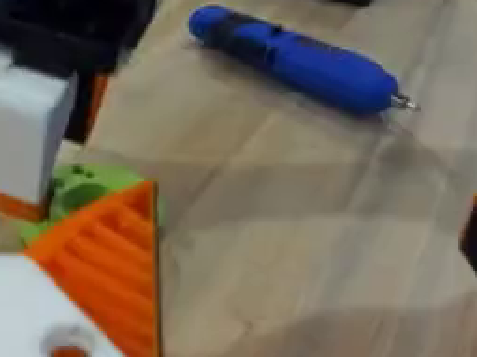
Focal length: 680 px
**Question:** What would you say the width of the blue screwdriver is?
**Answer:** 4.3 centimeters

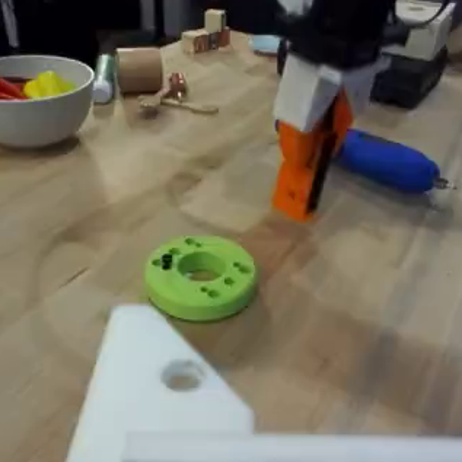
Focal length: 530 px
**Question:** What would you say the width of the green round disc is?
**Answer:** 8.5 centimeters

